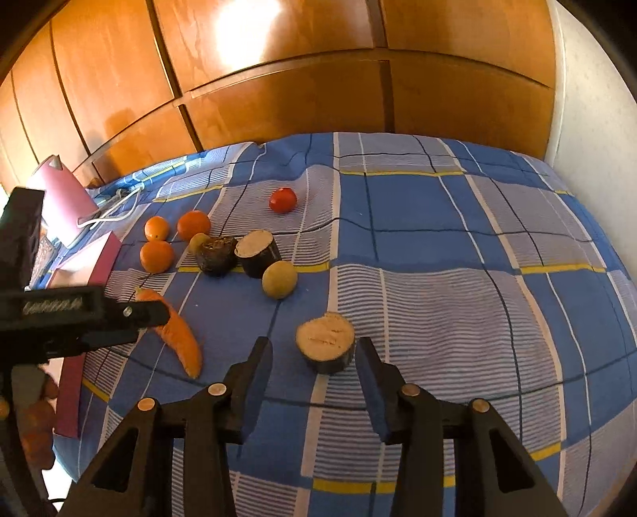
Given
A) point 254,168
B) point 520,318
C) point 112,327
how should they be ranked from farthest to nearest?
point 254,168 → point 520,318 → point 112,327

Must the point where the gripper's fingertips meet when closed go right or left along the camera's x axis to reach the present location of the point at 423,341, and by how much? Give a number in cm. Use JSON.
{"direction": "right", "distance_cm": 6.8}

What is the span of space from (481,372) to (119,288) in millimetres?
360

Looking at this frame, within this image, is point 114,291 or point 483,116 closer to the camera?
point 114,291

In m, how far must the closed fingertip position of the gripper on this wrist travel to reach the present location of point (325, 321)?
0.016

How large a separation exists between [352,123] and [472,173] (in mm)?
233

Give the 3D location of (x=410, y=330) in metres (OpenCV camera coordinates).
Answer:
(0.063, 0.034, 0.147)

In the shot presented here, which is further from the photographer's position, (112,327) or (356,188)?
(356,188)

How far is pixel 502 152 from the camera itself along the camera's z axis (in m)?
0.289

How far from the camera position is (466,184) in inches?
9.47

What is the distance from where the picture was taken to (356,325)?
156 mm

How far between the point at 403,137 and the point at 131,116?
0.577 meters

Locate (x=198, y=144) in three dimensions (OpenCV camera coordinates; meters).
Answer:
(-0.248, -0.288, 0.431)

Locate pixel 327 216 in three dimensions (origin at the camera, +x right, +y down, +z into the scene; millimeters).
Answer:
(14, -56, 223)

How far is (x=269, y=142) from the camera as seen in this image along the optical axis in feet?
1.286

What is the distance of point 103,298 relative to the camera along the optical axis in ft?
0.314

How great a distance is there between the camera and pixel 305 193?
0.887 ft

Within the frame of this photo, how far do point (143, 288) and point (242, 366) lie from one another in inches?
8.28

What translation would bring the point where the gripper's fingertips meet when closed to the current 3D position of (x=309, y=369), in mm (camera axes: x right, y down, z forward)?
(-3, 19, 12)

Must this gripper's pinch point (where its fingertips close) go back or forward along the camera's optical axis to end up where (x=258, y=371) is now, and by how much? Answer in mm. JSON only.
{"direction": "back", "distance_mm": 40}

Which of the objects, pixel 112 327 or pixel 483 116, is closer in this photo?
pixel 112 327

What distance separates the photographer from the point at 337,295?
0.568 feet

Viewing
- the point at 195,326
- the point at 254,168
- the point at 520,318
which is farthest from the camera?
the point at 254,168

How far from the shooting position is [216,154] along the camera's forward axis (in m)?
0.403

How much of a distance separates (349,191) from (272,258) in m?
0.123

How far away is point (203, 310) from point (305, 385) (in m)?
0.111

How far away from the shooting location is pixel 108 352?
0.556 ft
